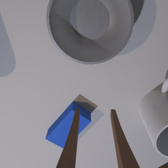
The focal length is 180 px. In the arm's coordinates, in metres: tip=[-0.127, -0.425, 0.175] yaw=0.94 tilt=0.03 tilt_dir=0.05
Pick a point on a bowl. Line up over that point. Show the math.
Bowl: at (90, 28)
Spot straight below the gripper: (90, 52)
Offset right in the image: about -0.001 m
Offset up in the image: about 0.027 m
Image right, in the arm's axes = (cos(yaw), sin(yaw)) = (cos(0.94), sin(0.94)) = (0.590, 0.808)
Image up, in the arm's axes = (-sin(yaw), cos(yaw)) = (-0.808, 0.590)
Move = offset right * image right + offset up * image up = -0.001 * (0.590, 0.808) + 0.027 * (-0.808, 0.590) = (-0.022, 0.015) m
New position = tip + move = (-0.127, -0.425) + (-0.022, 0.015) = (-0.149, -0.410) m
Length of the move = sqrt((-0.022)^2 + 0.015^2) = 0.027 m
Lined up already (within 0.02 m)? 0.027 >= 0.02, so no
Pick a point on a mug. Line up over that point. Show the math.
Mug: at (166, 115)
Spot straight below the gripper: (90, 52)
Offset right in the image: about 0.096 m
Offset up in the image: about -0.066 m
Image right, in the arm's axes = (cos(yaw), sin(yaw)) = (cos(0.94), sin(0.94)) = (0.590, 0.808)
Image up, in the arm's axes = (-sin(yaw), cos(yaw)) = (-0.808, 0.590)
Move = offset right * image right + offset up * image up = 0.096 * (0.590, 0.808) + (-0.066) * (-0.808, 0.590) = (0.110, 0.039) m
New position = tip + move = (-0.127, -0.425) + (0.110, 0.039) = (-0.017, -0.386) m
Length of the move = sqrt(0.110^2 + 0.039^2) = 0.117 m
Lined up already (within 0.02 m)? 0.117 >= 0.02, so no
